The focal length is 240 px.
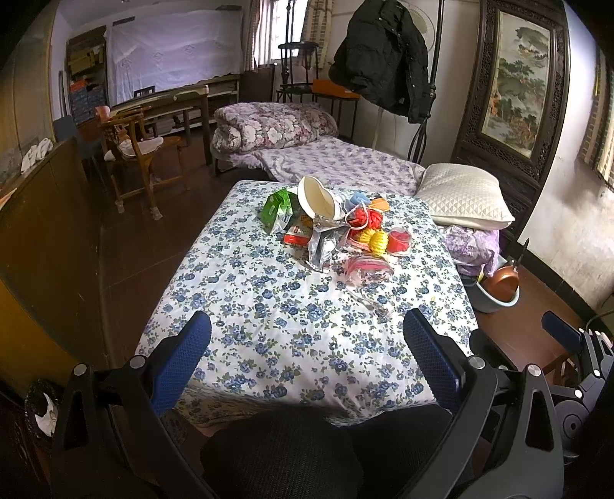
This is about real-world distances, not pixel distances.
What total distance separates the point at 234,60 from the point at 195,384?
12.286 feet

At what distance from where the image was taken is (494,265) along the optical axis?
1.812 ft

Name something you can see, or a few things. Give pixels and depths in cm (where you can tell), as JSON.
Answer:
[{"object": "clear plastic wrapper", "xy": [368, 268]}, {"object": "blue-flowered cloth", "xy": [268, 326], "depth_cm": 28.8}, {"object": "silver foil bag", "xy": [324, 241], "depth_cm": 35.3}, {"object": "green packet", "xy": [278, 205], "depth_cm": 40.1}, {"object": "wooden chair", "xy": [134, 153], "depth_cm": 103.7}, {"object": "white paper cup", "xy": [318, 197], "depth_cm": 37.9}]

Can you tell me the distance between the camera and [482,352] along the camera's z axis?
109mm

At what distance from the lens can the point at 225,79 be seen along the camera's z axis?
2.630 metres

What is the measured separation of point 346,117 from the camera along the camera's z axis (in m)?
1.819

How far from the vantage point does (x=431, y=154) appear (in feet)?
4.508

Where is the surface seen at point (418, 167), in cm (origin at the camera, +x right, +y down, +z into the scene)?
(62.8, -44.6, 118.2)

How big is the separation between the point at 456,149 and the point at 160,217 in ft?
6.134

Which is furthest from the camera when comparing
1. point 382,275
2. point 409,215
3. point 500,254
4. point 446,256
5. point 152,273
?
point 500,254

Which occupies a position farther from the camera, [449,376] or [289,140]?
[289,140]

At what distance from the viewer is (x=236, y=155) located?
1319 mm

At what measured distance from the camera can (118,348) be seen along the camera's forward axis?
0.670 m

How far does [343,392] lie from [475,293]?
0.938 m

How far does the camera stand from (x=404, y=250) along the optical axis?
39.9 cm

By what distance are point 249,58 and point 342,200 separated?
3300mm

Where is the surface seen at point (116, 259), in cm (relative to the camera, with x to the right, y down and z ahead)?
(-107.2, 7.6, 100.8)

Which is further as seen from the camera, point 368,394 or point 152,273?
point 152,273
